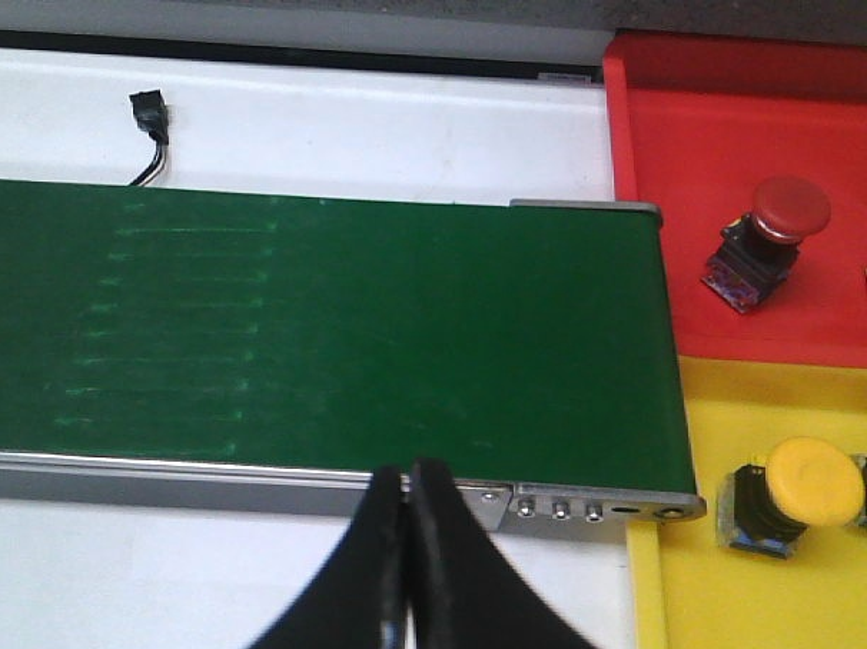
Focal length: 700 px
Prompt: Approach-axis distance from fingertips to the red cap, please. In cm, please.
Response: 25.4 cm

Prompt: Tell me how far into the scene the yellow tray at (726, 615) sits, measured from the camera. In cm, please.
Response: 33.1 cm

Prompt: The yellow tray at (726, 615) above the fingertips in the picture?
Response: no

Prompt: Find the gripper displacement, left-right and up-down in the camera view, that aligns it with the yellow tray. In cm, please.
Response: 14.5 cm right, 17.1 cm down

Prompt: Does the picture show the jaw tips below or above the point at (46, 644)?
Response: above

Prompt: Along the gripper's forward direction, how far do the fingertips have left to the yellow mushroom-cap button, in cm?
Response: 15.0 cm

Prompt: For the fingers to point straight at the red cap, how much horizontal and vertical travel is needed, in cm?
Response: 18.7 cm right, 0.1 cm up

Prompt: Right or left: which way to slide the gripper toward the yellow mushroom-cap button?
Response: right

